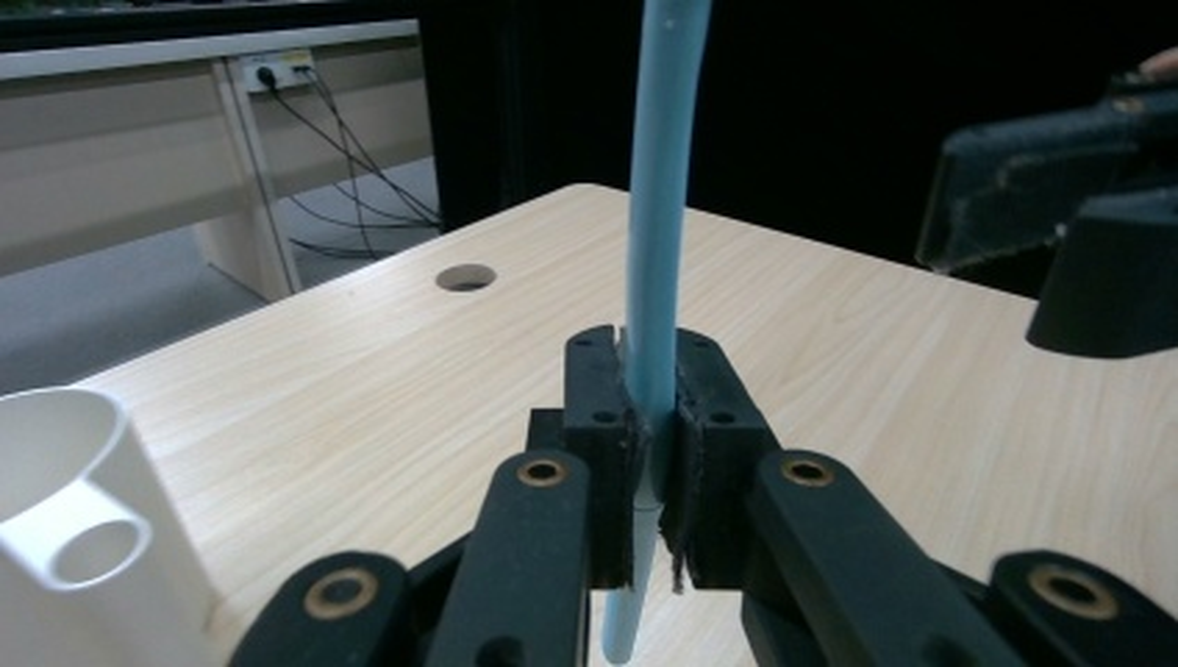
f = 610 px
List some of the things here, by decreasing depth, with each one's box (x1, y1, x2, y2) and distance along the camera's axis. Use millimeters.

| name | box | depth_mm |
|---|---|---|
| white power outlet | [239, 47, 314, 92] | 1408 |
| white desk | [0, 22, 431, 300] | 1261 |
| white cup | [0, 389, 214, 667] | 152 |

